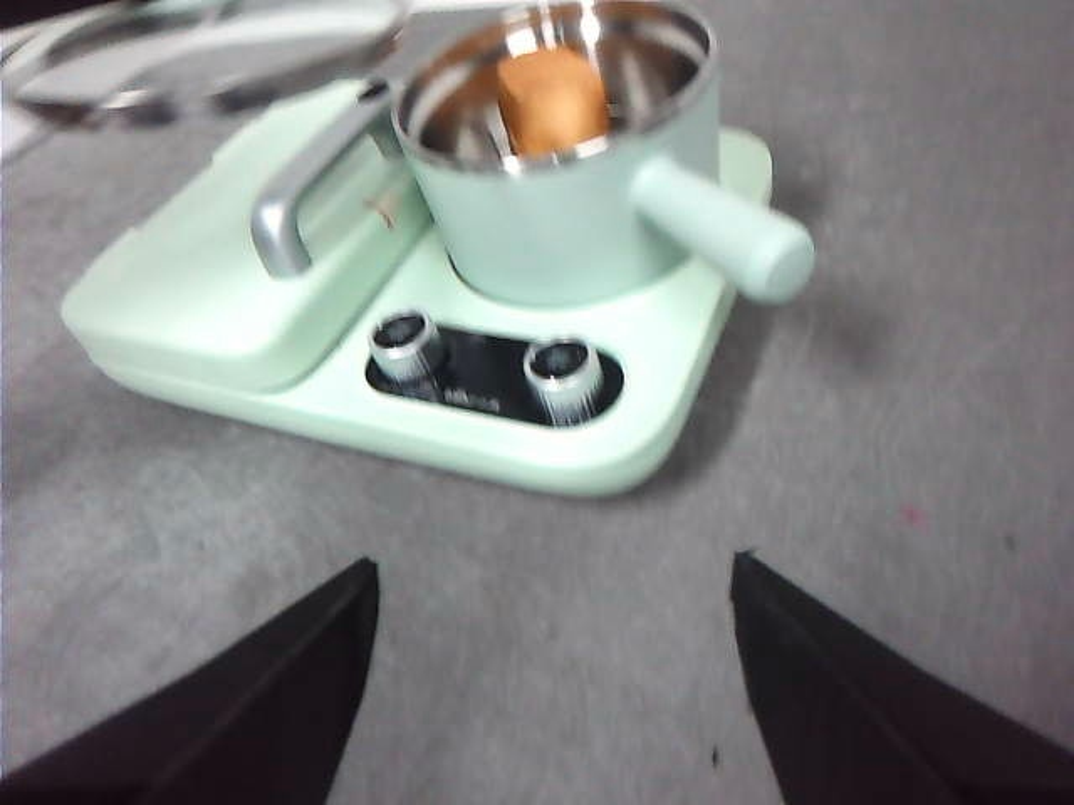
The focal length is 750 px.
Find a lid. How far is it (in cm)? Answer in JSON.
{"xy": [180, 301], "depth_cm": 39.8}
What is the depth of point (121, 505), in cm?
43.6
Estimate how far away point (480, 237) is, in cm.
36.2
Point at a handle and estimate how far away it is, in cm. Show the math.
Pixel: (762, 250)
Edges: (706, 259), (738, 196)
Apparent size = sqrt((738 - 706)^2 + (259 - 196)^2) = 71 px
Physical size: about 2.7 cm
Distance = focal length * physical size / apparent size = 750 * 2.7 / 71 = 28.5 cm
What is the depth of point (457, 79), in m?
0.407
